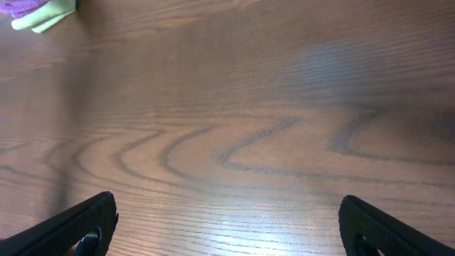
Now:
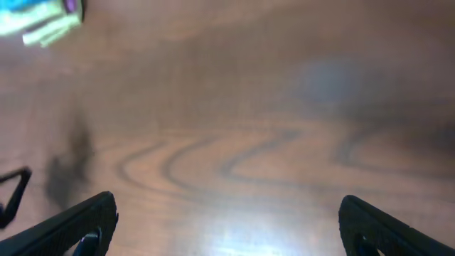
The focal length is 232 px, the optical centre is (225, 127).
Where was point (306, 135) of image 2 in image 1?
[304, 123]
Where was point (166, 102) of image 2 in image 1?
[162, 91]
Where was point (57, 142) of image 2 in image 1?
[54, 132]
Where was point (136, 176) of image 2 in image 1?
[133, 166]
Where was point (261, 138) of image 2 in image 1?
[260, 126]
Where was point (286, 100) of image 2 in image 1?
[285, 88]
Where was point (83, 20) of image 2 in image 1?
[77, 7]
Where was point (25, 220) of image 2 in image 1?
[24, 210]
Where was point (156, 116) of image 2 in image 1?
[153, 105]
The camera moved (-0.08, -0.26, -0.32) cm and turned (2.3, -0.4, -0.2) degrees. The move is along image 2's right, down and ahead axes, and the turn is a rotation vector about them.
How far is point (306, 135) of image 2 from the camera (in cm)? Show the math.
Match in image 1: (304, 123)
Lens distortion: small
With the camera's turn undone = (304, 123) rotated by (-2.3, 0.4, 0.2) degrees = (306, 133)
Shift in y = 133 - 135 = -2 px, too small to triangulate
Depth by eye ≈ 27.0 cm
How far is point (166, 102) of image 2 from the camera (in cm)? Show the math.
Match in image 1: (162, 91)
Lens distortion: small
With the camera's turn undone = (162, 91) rotated by (-2.3, 0.4, 0.2) degrees = (164, 100)
Shift in x = 164 - 166 = -2 px, too small to triangulate
Depth by eye ≈ 37.5 cm
